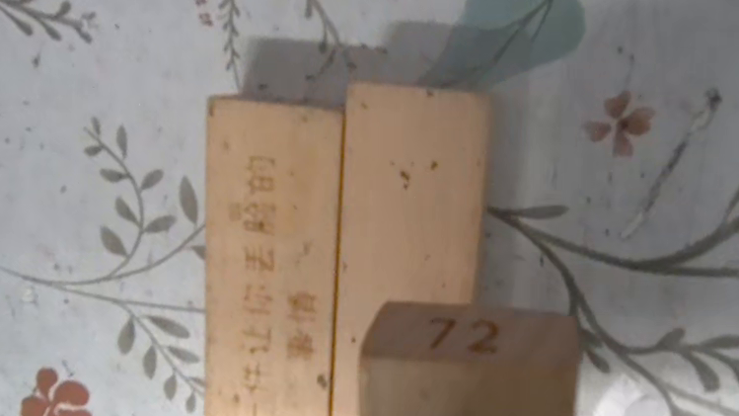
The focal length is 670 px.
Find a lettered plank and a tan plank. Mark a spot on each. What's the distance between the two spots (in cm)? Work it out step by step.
Lettered plank: pixel (469, 374), depth: about 7.4 cm
Tan plank: pixel (271, 181), depth: about 11.5 cm
Offset across the image: about 4.1 cm
Depth offset = 11.5 - 7.4 = 4.1 cm
Distance = sqrt(offset across the image^2 + depth offset^2) = sqrt(4.1^2 + 4.1^2) = 5.8 cm
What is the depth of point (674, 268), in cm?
12.4
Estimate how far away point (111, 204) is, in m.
0.136
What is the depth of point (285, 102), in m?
0.117
